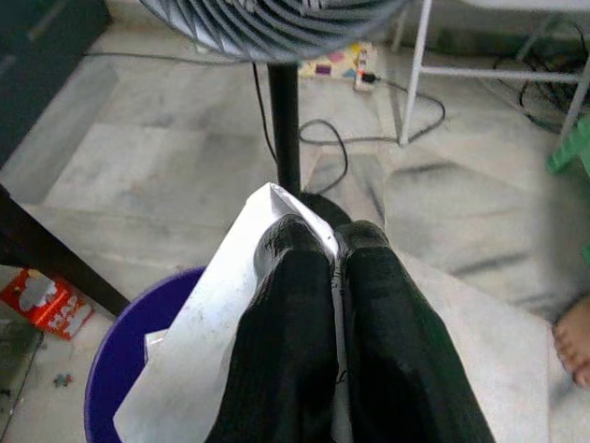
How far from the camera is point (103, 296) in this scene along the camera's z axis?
0.646 metres

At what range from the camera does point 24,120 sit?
3.179ft

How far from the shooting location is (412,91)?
2.927 feet

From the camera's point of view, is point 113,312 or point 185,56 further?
point 185,56

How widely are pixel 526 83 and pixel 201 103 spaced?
915mm

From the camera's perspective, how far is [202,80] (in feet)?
3.554

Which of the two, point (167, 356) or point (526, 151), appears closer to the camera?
point (167, 356)

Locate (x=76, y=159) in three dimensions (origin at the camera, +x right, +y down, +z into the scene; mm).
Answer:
(-547, -155, 945)

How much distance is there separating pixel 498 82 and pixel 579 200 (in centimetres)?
40.2

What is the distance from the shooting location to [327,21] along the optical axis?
0.957ft

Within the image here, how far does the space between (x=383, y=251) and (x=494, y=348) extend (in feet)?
2.566

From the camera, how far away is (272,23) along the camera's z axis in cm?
30.0

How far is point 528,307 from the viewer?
0.771 meters

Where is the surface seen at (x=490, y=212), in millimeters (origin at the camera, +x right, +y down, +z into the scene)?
(450, -20, 876)

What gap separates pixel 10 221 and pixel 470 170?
909 mm

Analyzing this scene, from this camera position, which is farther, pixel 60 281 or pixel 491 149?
pixel 491 149

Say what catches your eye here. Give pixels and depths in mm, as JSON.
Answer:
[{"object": "silvery wrapper", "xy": [214, 355], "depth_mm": 87}]

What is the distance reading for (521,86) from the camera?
3.503 feet
